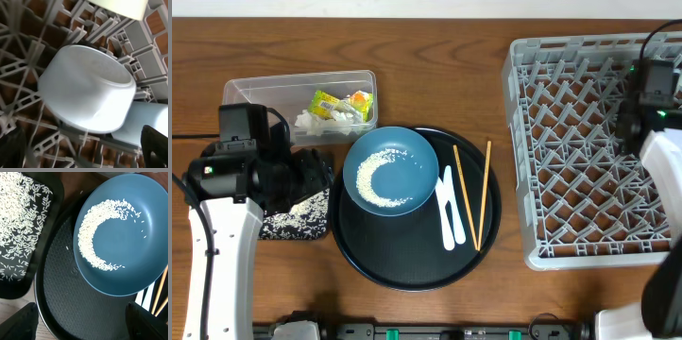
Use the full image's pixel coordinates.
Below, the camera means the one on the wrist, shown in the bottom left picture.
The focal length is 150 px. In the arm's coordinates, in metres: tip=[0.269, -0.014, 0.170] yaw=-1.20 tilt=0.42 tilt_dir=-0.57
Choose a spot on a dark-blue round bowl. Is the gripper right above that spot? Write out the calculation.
Dark-blue round bowl: pixel (125, 233)
Going straight down, the gripper lands at: (46, 256)
Error right in the picture ≈ 0.157 m
Error up in the picture ≈ 0.036 m
Picture right, in the arm's axes = (cos(yaw), sin(yaw)) = (cos(-1.20), sin(-1.20)) = (0.362, -0.932)
Picture up, in the arm's axes = (-sin(yaw), cos(yaw)) = (0.932, 0.362)
Move = error right × picture right + error up × picture up = 0.157 × (0.362, -0.932) + 0.036 × (0.932, 0.362) = (0.090, -0.133) m
Target = tip + move = (0.269, -0.014) + (0.090, -0.133) = (0.359, -0.147) m
Distance to move = √(0.090² + (-0.133)²) = 0.161 m
Lined up (within 0.02 m)? 0.161 ≥ 0.02, so no
